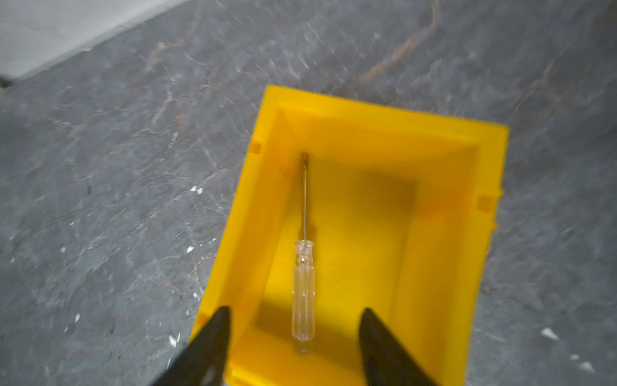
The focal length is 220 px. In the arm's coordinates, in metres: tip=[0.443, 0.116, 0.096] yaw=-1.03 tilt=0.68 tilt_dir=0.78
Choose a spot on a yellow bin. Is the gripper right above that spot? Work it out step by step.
Yellow bin: at (382, 267)
Spot straight below the gripper: (322, 281)
Offset right in the picture ≈ 0.047 m
Offset up in the picture ≈ 0.012 m
Picture right, in the arm's axes = (cos(yaw), sin(yaw)) = (cos(-1.03), sin(-1.03)) = (0.515, -0.857)
Picture up, in the arm's axes = (-sin(yaw), cos(yaw)) = (0.857, 0.515)
Move = offset right × picture right + offset up × picture up = 0.047 × (0.515, -0.857) + 0.012 × (0.857, 0.515) = (0.034, -0.034) m
Goal = tip + move = (0.443, 0.116) + (0.034, -0.034) = (0.477, 0.082) m
Length of the move = √(0.034² + (-0.034)²) = 0.048 m
Lined up (within 0.02 m)? 0.048 ≥ 0.02, so no
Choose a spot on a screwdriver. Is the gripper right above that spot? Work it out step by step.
Screwdriver: at (303, 306)
Spot straight below the gripper: (322, 281)
Offset right in the picture ≈ -0.015 m
Offset up in the picture ≈ -0.017 m
Picture right, in the arm's axes = (cos(yaw), sin(yaw)) = (cos(-1.03), sin(-1.03)) = (0.515, -0.857)
Picture up, in the arm's axes = (-sin(yaw), cos(yaw)) = (0.857, 0.515)
Move = offset right × picture right + offset up × picture up = -0.015 × (0.515, -0.857) + (-0.017) × (0.857, 0.515) = (-0.022, 0.004) m
Goal = tip + move = (0.443, 0.116) + (-0.022, 0.004) = (0.421, 0.120) m
Length of the move = √((-0.022)² + 0.004²) = 0.022 m
Lined up (within 0.02 m)? 0.022 ≥ 0.02, so no
